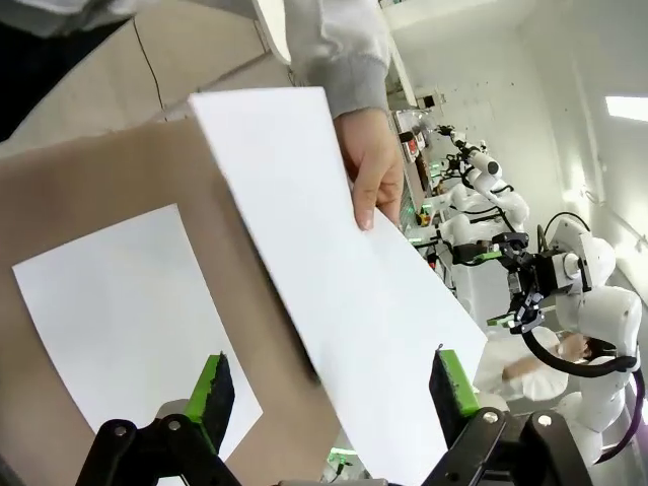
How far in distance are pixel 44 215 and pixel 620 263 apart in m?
4.57

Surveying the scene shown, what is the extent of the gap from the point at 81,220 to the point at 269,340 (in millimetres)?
313

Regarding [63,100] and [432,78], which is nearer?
[63,100]

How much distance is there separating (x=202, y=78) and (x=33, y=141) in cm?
114.1

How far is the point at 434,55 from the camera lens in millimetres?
4451

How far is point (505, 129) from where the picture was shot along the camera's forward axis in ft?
14.80

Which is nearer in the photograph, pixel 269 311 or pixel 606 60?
pixel 269 311

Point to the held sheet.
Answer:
(334, 263)

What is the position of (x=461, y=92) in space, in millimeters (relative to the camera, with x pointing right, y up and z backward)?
(1918, 2087, -4550)

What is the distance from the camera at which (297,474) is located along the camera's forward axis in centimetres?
49.2

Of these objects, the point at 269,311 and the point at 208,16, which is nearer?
the point at 269,311

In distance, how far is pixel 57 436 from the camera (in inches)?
8.15

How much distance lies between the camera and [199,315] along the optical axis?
1.302 feet

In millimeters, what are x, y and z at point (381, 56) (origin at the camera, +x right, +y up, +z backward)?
(54, 173, -306)

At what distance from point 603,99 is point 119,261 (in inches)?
158.32

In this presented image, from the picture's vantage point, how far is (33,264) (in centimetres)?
22.9

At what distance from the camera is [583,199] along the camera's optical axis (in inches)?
151.20

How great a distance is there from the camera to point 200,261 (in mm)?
418
